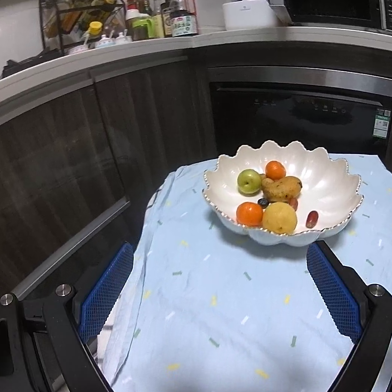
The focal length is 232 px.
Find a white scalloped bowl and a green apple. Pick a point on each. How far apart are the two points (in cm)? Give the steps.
White scalloped bowl: pixel (328, 179), depth ~ 43.7 cm
Green apple: pixel (249, 182), depth ~ 43.5 cm
Difference in the image plane ~ 16.6 cm
Depth difference = 43.7 - 43.5 = 0.2 cm
Distance = sqrt(difference in the image plane**2 + depth difference**2) = sqrt(16.6**2 + 0.2**2) = 16.6 cm
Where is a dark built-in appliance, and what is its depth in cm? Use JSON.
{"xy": [302, 115], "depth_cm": 64.1}
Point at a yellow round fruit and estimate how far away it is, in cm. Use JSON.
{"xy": [280, 217], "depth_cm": 32.4}
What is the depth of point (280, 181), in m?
0.422
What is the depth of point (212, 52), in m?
0.668
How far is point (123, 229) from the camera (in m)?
0.604
